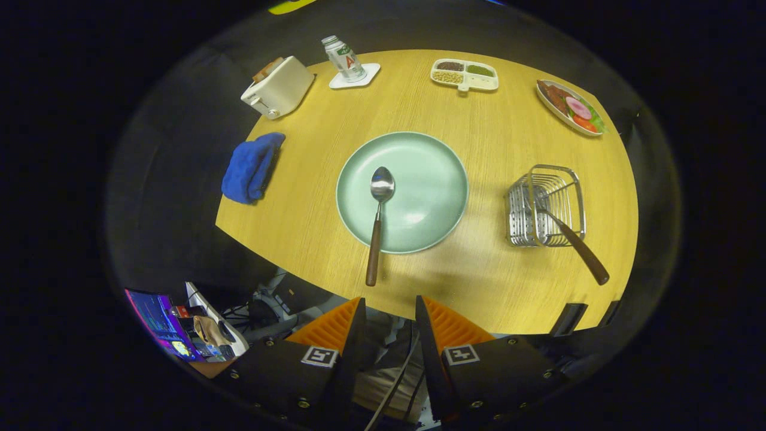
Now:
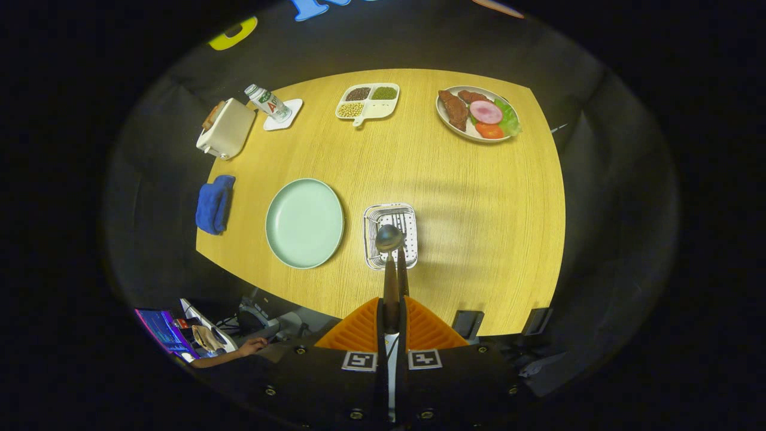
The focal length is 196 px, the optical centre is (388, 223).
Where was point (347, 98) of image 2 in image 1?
[439, 67]
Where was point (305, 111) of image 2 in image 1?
[385, 75]
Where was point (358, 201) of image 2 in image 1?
[475, 167]
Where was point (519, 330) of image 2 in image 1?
[598, 323]
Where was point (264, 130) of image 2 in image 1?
[329, 88]
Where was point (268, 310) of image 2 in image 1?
[290, 304]
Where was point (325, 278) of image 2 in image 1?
[425, 267]
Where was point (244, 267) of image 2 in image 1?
[283, 248]
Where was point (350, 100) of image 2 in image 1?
[444, 69]
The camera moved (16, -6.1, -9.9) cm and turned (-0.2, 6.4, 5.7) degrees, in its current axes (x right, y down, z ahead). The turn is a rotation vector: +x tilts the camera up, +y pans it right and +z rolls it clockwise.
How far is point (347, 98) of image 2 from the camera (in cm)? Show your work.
In image 1: (439, 67)
Lens distortion: too large to triangulate
Estimated depth: about 42.1 cm
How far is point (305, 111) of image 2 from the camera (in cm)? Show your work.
In image 1: (385, 75)
Lens distortion: too large to triangulate
Estimated depth: about 46.3 cm
